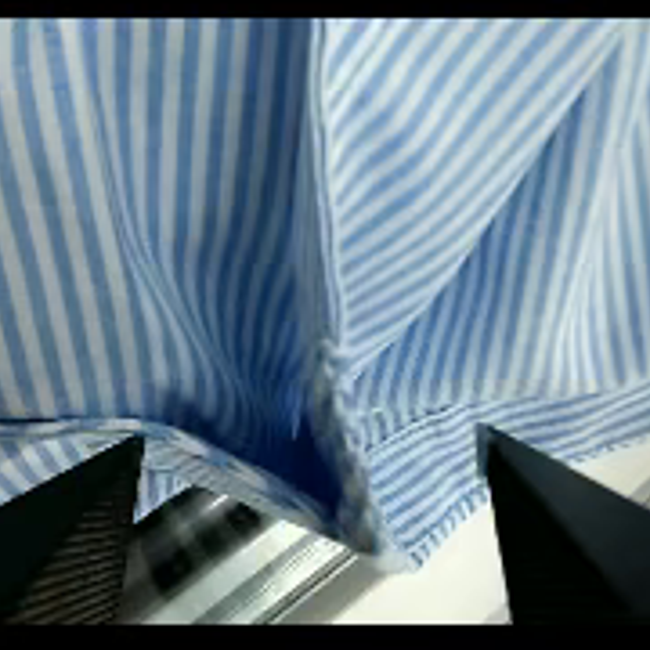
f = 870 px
Pixel (315, 550) and pixel (131, 391): which one is nearer to the camera?
=> pixel (131, 391)
Looking at this photo, what's the depth of pixel (218, 507), in m? A rough figure will do.
=> 0.24 m
What's the depth to pixel (1, 355), in m? A rough figure will do.
=> 0.19 m
Which of these two is further from the camera: pixel (449, 572), pixel (157, 550)?
=> pixel (449, 572)
I'd like the distance from the camera to pixel (178, 586). Give it in m. A rough figure will do.
=> 0.24 m
